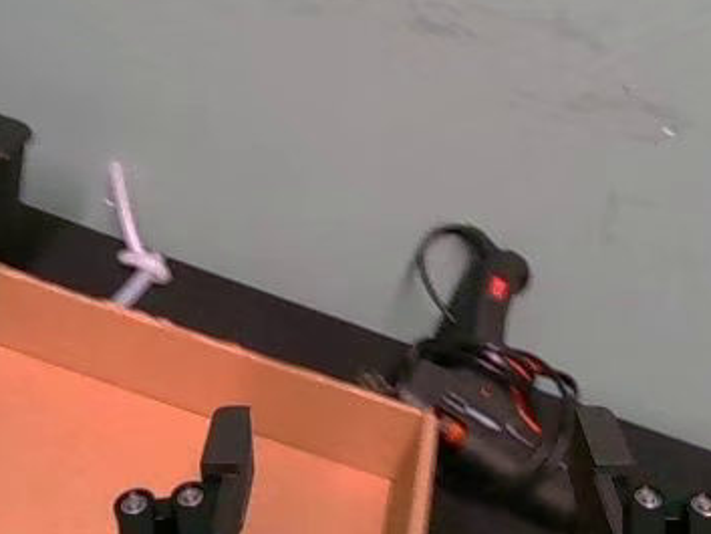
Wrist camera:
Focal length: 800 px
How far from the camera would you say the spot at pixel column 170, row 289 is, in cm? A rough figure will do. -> Around 42 cm.
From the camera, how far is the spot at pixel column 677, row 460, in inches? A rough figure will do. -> About 16 in from the camera.
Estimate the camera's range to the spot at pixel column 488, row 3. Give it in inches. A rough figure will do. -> That's 13 in.
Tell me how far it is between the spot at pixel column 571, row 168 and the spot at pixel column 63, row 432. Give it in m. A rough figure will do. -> 0.25 m
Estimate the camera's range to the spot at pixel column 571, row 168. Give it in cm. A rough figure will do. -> About 37 cm from the camera.
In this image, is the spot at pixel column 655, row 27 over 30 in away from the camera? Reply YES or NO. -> NO.
